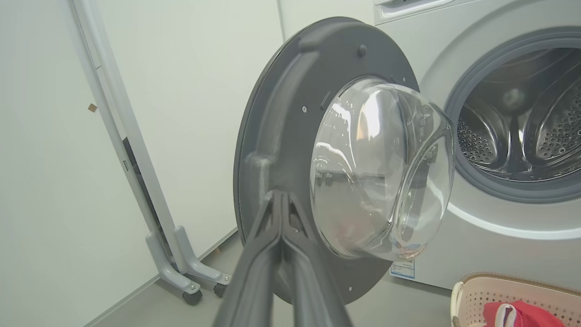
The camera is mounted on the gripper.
1. Report the depth value at the white wheeled stand at pixel (172,262). No need to be exact.
~88 centimeters.
2. Depth check: which is nearer the camera, point (147,183) or point (553,18)?
Point (553,18).
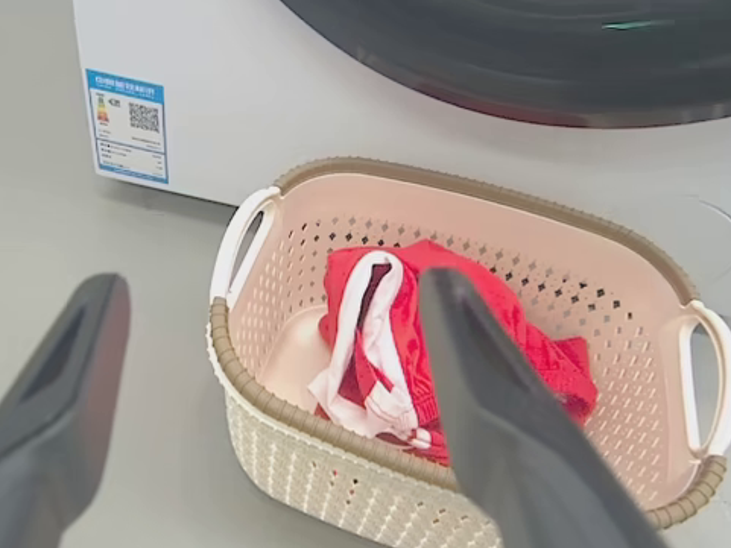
3. Report the depth value at the washing machine at pixel (139,12). No need to be exact.
~49 centimeters.
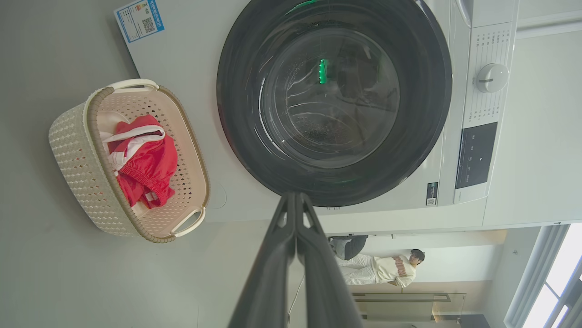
4. Report the depth value at point (307,188). No need to be exact.
~52 centimeters.
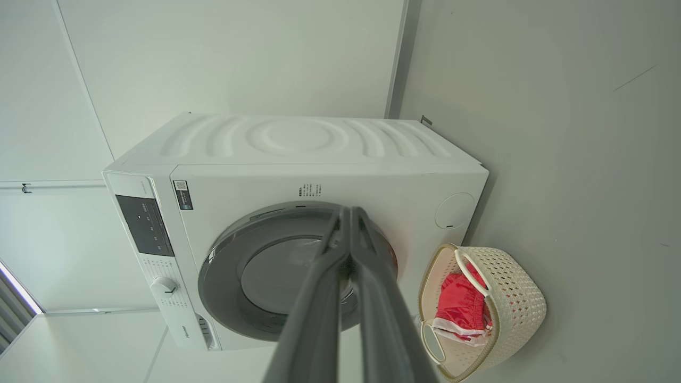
5. Report the depth value at point (284,26). No need to be exact.
~84 centimeters.
